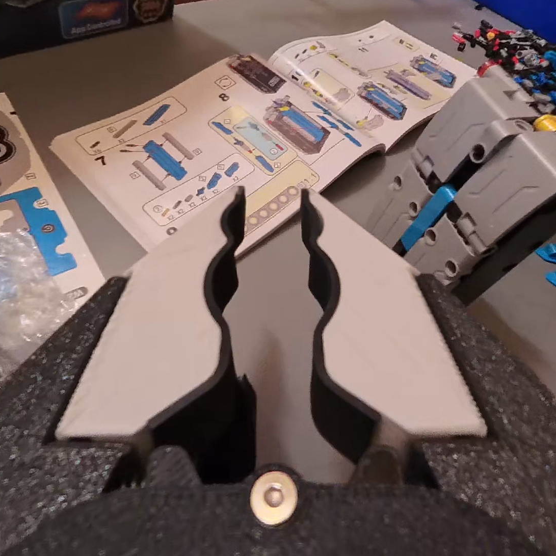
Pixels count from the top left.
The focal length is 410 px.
The surface at [26, 293] appears at a camera distance of 15.9 cm.
The distance from the camera to the surface at [430, 132] is 16.4 cm.
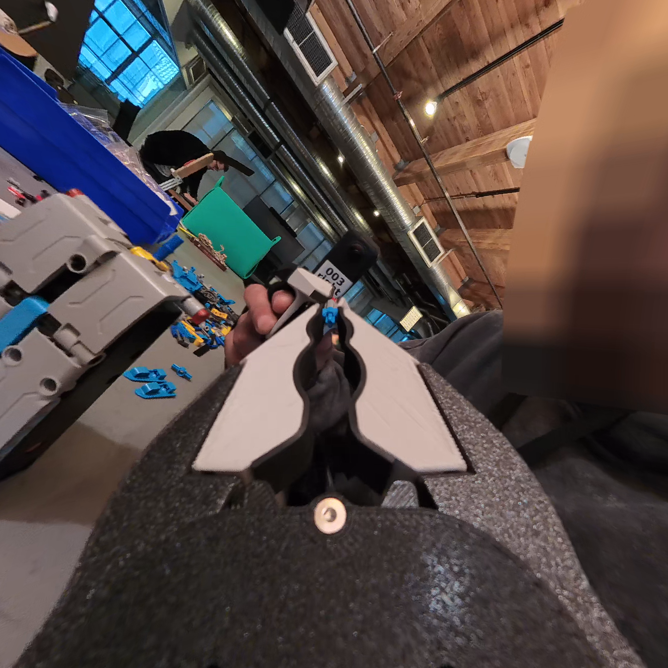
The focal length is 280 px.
The surface at [387, 62] appears at a camera distance of 275.7 cm.
The distance from the camera to the surface at [531, 617] is 4.0 cm.
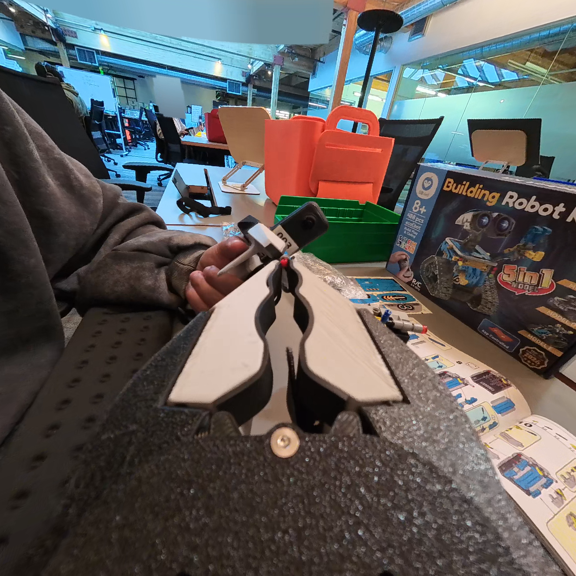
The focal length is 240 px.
The surface at [377, 307] appears at a camera distance of 42.4 cm.
The distance from the camera to the surface at [230, 235] is 58.4 cm.
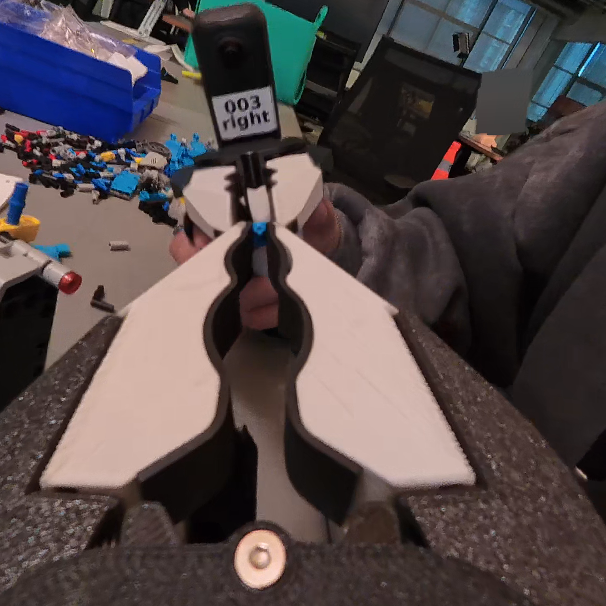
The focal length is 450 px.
The surface at [326, 326] appears at a camera distance of 9.3 cm.
The distance from the camera to the surface at [201, 168] is 25.2 cm.
